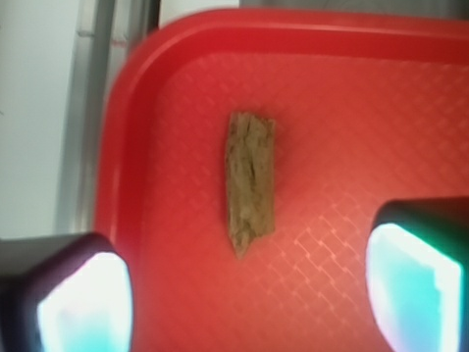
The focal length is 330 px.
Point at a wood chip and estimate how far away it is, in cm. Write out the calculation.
Pixel: (248, 183)
Edges: (249, 245), (250, 112)
Apparent span = sqrt((250 - 249)^2 + (245 - 112)^2) = 133 px
Actual span ≈ 5.9 cm
Distance = focal length * actual span / apparent span = 330 * 5.9 / 133 = 14.6 cm
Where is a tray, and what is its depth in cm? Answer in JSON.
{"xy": [420, 125], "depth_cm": 15.3}
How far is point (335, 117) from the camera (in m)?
0.153
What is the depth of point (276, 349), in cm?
13.5
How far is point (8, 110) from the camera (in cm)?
16.4
